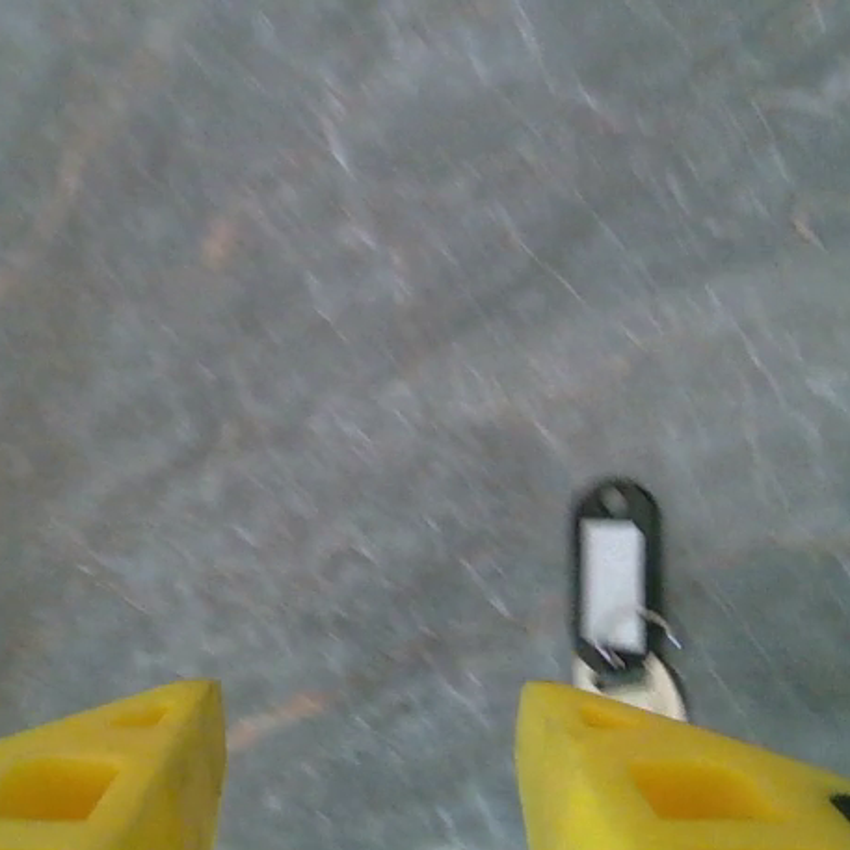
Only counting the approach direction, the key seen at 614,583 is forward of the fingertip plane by 76 mm.
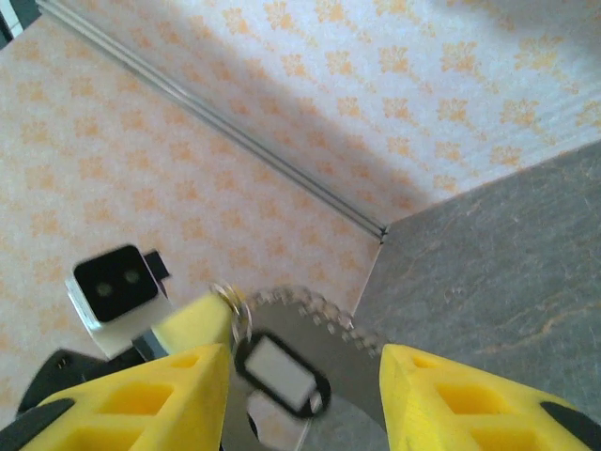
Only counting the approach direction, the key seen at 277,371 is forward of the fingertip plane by 57 mm.
